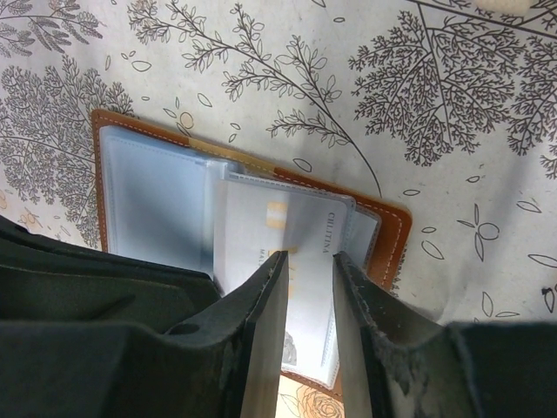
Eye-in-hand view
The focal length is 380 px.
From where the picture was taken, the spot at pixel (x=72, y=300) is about 148 mm away.
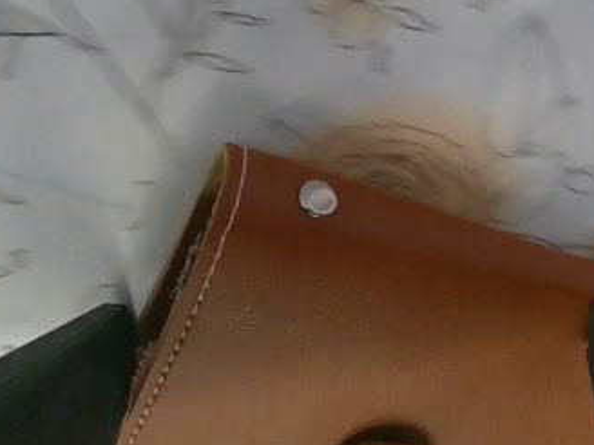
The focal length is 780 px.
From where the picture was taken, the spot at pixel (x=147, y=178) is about 137 mm away.
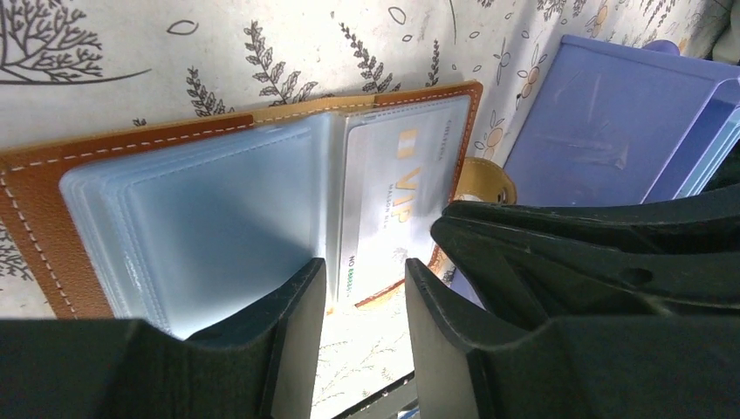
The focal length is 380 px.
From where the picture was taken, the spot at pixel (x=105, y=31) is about 78 mm away.
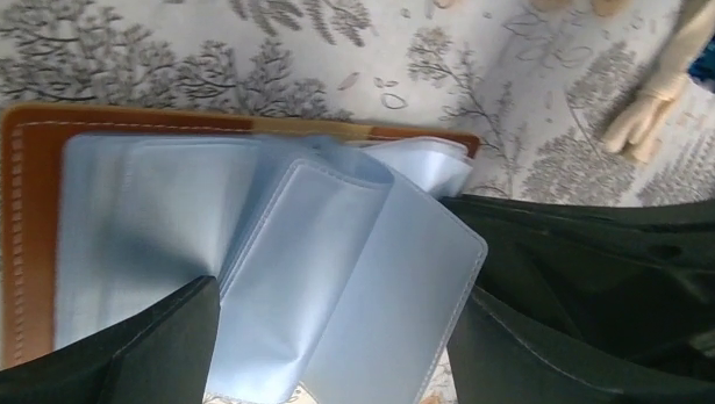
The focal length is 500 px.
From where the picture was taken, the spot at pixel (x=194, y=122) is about 129 mm away.
